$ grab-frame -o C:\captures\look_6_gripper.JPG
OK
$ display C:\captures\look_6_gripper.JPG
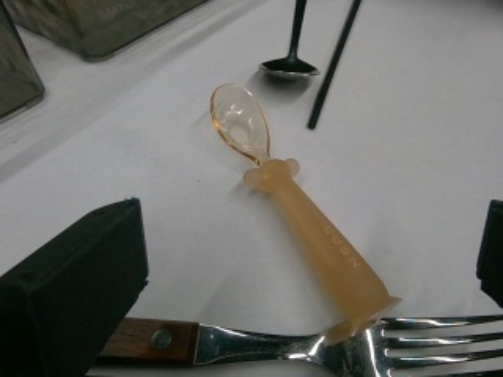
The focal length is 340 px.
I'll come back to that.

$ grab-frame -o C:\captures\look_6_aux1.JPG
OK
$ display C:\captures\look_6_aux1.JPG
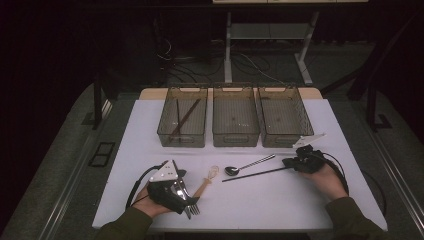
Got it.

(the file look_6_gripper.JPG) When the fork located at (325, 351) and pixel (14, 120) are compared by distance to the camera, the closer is the fork located at (325, 351).
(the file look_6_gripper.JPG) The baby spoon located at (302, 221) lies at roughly 13.1cm from the camera.
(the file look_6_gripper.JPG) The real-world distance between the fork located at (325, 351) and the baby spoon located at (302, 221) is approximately 4.7cm.
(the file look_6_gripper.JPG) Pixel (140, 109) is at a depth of 18.5cm.
